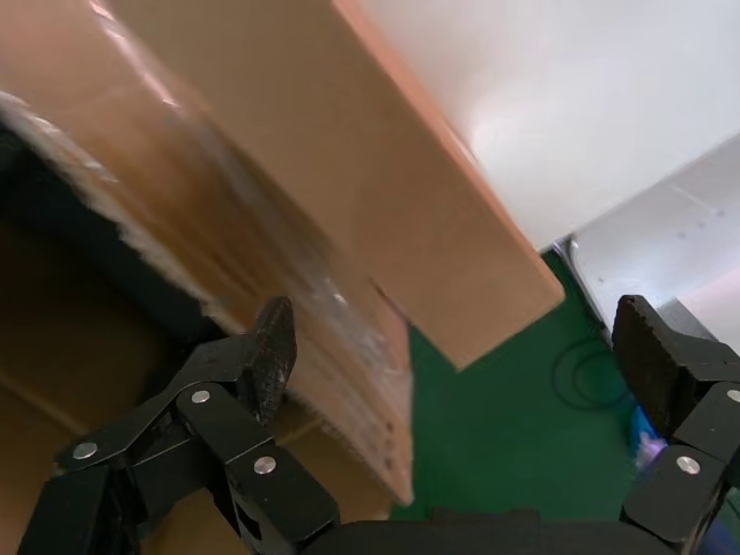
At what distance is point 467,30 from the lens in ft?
1.210

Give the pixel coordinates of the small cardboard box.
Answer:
(384, 162)

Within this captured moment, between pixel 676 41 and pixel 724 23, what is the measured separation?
36 millimetres

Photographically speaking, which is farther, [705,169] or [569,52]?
[705,169]

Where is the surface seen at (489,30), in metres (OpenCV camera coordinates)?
(0.089, -0.184, 0.368)

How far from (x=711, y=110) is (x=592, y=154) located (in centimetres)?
10.1

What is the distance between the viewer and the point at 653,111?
39.4cm

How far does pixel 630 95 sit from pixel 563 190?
0.297 ft

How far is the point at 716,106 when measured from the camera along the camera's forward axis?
0.390 meters

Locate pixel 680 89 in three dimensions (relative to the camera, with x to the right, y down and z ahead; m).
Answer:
(0.251, -0.153, 0.386)

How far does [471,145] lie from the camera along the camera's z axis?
0.413 metres

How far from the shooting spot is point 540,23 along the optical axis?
364 mm

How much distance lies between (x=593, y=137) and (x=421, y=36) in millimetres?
164

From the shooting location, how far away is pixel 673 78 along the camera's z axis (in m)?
0.382

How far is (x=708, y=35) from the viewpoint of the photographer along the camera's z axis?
36.6 cm

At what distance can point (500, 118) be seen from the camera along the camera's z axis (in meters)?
0.402
